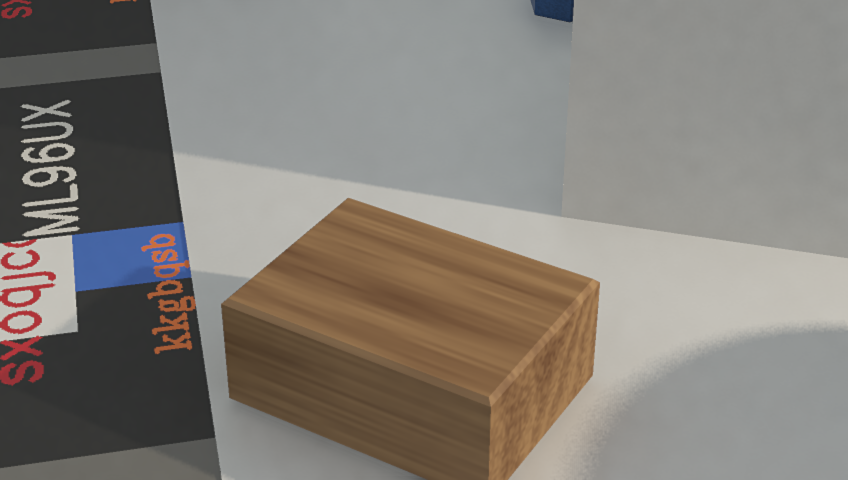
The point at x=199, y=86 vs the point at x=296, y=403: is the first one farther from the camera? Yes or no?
Yes
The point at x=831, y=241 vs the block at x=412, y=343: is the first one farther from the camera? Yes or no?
Yes
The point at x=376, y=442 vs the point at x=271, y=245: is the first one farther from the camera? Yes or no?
No
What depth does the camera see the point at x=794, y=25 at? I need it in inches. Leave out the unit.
13.1
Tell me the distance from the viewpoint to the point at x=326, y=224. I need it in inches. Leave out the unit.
12.8
